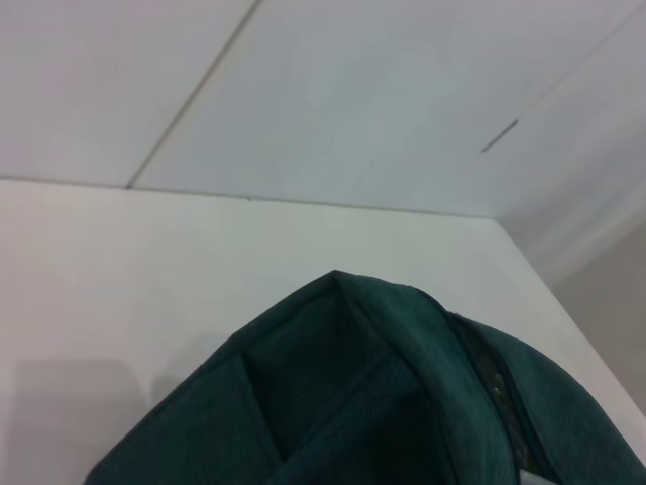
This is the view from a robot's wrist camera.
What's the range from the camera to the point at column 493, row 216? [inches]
32.6 inches
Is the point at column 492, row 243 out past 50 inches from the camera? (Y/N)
N
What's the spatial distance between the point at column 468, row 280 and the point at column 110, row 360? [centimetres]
45.0 centimetres
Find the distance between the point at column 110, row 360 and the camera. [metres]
0.320 metres
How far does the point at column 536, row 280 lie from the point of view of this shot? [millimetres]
812 millimetres
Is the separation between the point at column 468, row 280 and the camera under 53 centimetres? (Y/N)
N
